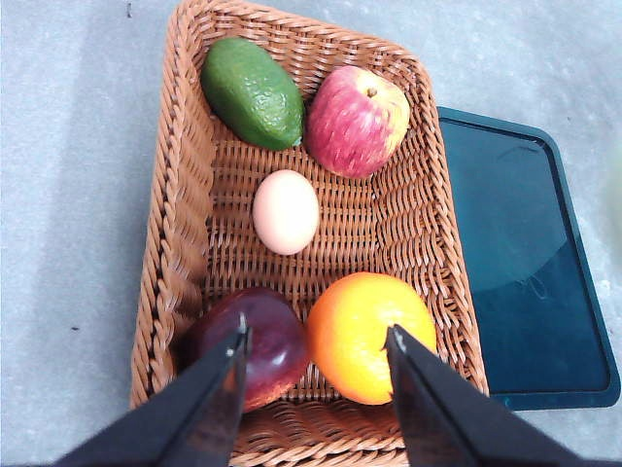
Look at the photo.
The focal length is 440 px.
Suppose the apple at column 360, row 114 was accidentally set down in the green fruit at column 251, row 92's spot. To return it, should it go right or left in this view?
Answer:
Right.
With y growing downward, would a filter keeping objects whose y is greater than the y of the egg at column 286, row 206 keep the apple?
Answer:
No.
Tracing a straight line with your finger from the green fruit at column 251, row 92 toward the apple, do you move right or left?
Answer:
Right.
Turn the image a quarter turn counterclockwise. Which of the apple or the egg at column 286, row 206 would then be further left?
Answer:
The apple.
